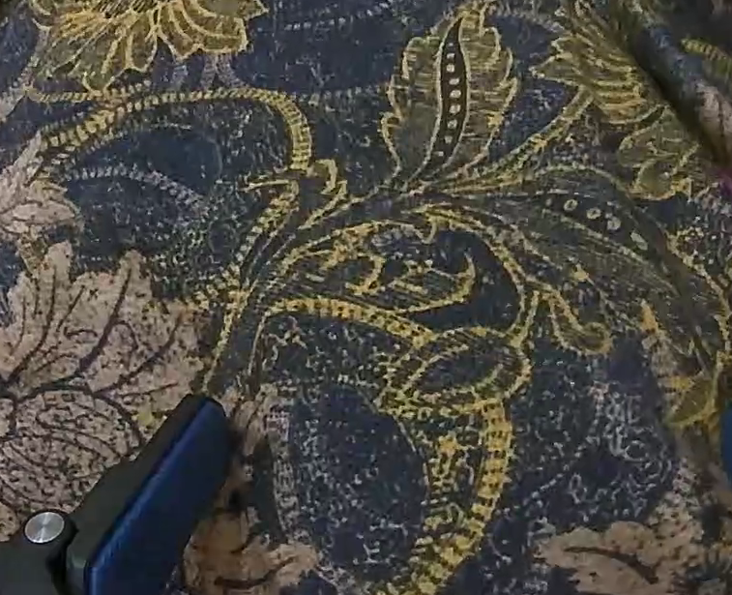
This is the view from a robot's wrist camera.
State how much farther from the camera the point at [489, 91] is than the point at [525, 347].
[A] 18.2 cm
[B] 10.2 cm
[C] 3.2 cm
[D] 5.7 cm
[C]

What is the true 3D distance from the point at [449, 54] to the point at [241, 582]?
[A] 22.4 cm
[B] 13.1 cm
[B]

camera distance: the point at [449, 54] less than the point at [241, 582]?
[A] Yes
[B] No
[B]

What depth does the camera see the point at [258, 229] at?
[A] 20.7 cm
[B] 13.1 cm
[B]

